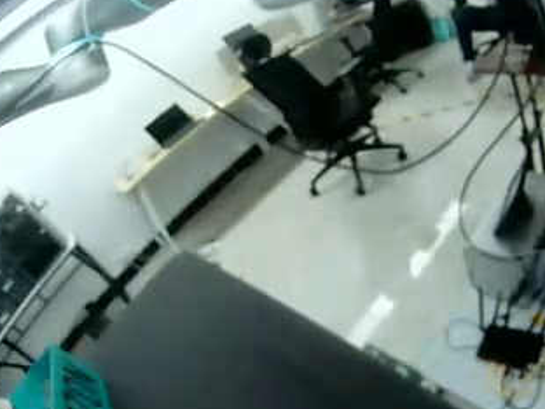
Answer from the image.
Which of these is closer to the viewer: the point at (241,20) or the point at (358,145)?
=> the point at (358,145)
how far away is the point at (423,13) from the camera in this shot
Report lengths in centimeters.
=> approximately 399 cm
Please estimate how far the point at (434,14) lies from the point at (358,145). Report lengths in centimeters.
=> approximately 304 cm
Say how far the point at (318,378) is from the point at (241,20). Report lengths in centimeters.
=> approximately 362 cm
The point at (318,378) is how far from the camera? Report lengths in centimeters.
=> approximately 44 cm
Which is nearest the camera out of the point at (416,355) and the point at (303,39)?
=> the point at (416,355)
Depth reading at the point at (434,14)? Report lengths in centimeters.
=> approximately 395 cm
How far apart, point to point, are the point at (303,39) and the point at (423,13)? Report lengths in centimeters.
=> approximately 175 cm
